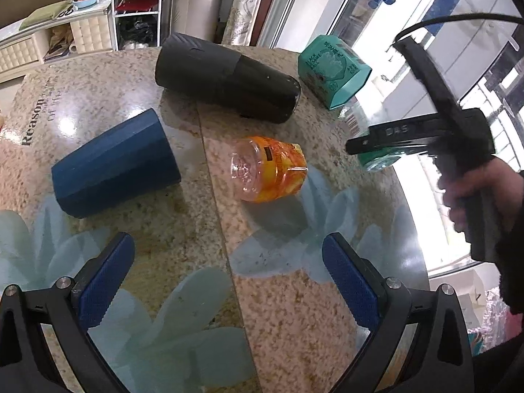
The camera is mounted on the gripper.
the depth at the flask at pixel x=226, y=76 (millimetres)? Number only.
234

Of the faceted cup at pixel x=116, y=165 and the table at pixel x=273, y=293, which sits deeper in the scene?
table

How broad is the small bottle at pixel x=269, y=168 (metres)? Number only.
0.078

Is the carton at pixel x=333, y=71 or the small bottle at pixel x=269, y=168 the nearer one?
small bottle

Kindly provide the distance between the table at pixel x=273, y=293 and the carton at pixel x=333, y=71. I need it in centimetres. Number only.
30.3

